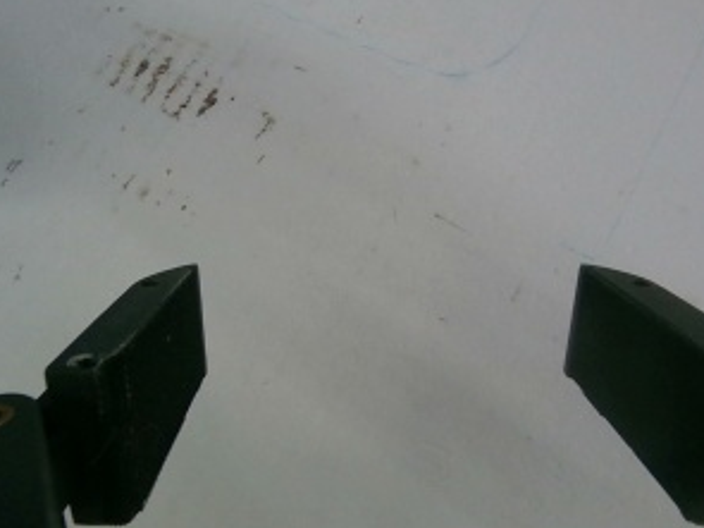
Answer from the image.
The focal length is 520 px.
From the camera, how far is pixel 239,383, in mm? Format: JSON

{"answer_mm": 205}

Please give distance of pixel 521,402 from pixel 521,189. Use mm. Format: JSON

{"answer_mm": 86}

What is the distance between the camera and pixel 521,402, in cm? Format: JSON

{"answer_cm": 19.1}

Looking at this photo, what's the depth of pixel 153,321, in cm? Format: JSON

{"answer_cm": 7.9}

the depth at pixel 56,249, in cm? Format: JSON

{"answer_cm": 23.4}

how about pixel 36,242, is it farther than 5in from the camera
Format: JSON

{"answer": true}

